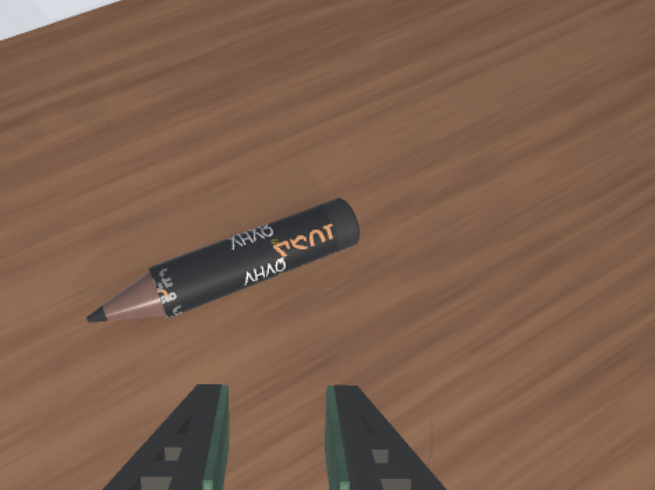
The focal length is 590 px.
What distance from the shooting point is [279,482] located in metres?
0.178

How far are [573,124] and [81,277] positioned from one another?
19.7 centimetres

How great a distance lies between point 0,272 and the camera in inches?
7.21

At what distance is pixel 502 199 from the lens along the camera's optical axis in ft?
0.740

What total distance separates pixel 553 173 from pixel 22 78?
0.203 metres

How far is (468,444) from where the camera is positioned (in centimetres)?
19.2

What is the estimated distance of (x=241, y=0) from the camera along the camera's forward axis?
9.30 inches

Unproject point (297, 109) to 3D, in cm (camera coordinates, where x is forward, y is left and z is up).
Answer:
(22.3, 1.2, 5.2)

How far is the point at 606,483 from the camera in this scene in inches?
7.73

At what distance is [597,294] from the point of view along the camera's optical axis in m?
0.219

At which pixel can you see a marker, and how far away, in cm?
(236, 263), 18.1 cm

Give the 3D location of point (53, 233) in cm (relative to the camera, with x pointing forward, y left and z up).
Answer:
(19.0, 9.1, 0.4)

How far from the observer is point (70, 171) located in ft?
0.651
